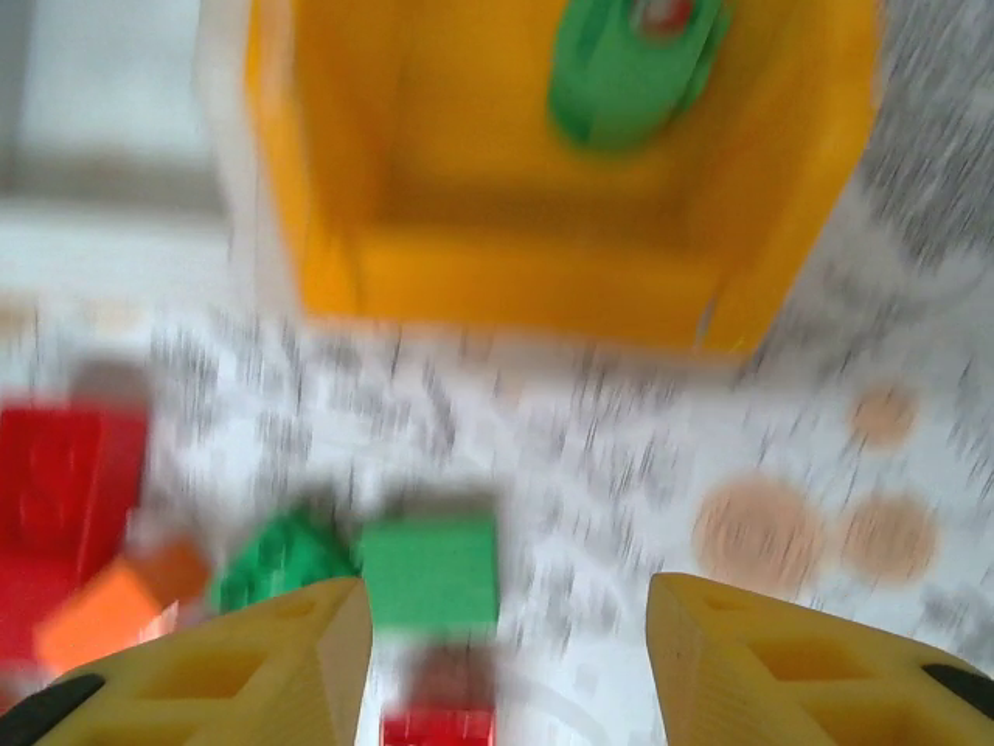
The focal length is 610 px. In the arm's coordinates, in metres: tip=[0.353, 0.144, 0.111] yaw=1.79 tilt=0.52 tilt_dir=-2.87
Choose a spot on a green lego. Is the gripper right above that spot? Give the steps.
Green lego: at (429, 568)
Spot straight below the gripper: (514, 511)
Error right in the image ~ -0.024 m
Error up in the image ~ -0.013 m
Image right, in the arm's axes = (cos(yaw), sin(yaw)) = (cos(1.79), sin(1.79)) = (-0.217, 0.976)
Image up, in the arm's axes = (-sin(yaw), cos(yaw)) = (-0.976, -0.217)
Move = error right * image right + error up * image up = -0.024 * (-0.217, 0.976) + (-0.013) * (-0.976, -0.217) = (0.018, -0.021) m
Target = tip + move = (0.353, 0.144) + (0.018, -0.021) = (0.371, 0.123) m
Distance to move = sqrt(0.018**2 + (-0.021)**2) = 0.028 m
Lined up (within 0.02 m)? 0.028 >= 0.02, so no
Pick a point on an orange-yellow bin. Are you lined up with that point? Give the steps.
Orange-yellow bin: at (437, 202)
Spot straight below the gripper: (514, 511)
Error right in the image ~ -0.023 m
Error up in the image ~ 0.097 m
Image right, in the arm's axes = (cos(yaw), sin(yaw)) = (cos(1.79), sin(1.79)) = (-0.217, 0.976)
Image up, in the arm's axes = (-sin(yaw), cos(yaw)) = (-0.976, -0.217)
Move = error right * image right + error up * image up = -0.023 * (-0.217, 0.976) + 0.097 * (-0.976, -0.217) = (-0.090, -0.043) m
Target = tip + move = (0.353, 0.144) + (-0.090, -0.043) = (0.263, 0.101) m
Distance to move = sqrt((-0.090)**2 + (-0.043)**2) = 0.100 m
Lined up (within 0.02 m)? 0.100 >= 0.02, so no
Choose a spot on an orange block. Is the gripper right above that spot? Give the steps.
Orange block: at (126, 606)
Spot straight below the gripper: (514, 511)
Error right in the image ~ -0.104 m
Error up in the image ~ -0.019 m
Image right, in the arm's axes = (cos(yaw), sin(yaw)) = (cos(1.79), sin(1.79)) = (-0.217, 0.976)
Image up, in the arm's axes = (-sin(yaw), cos(yaw)) = (-0.976, -0.217)
Move = error right * image right + error up * image up = -0.104 * (-0.217, 0.976) + (-0.019) * (-0.976, -0.217) = (0.041, -0.097) m
Target = tip + move = (0.353, 0.144) + (0.041, -0.097) = (0.394, 0.047) m
Distance to move = sqrt(0.041**2 + (-0.097)**2) = 0.105 m
Lined up (within 0.02 m)? 0.105 >= 0.02, so no
